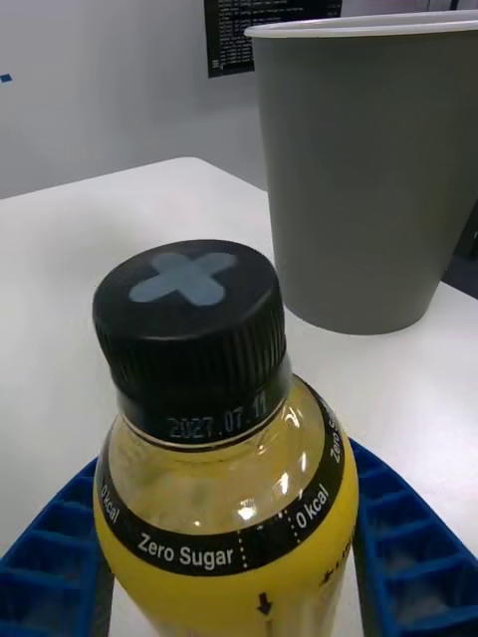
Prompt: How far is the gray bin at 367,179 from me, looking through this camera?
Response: 260mm.

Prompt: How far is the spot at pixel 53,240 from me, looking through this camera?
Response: 550mm.

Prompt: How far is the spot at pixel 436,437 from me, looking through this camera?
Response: 272mm.

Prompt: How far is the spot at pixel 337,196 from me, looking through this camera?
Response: 277mm.

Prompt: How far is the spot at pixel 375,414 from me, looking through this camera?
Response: 290mm.

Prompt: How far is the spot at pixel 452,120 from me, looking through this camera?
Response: 229mm.

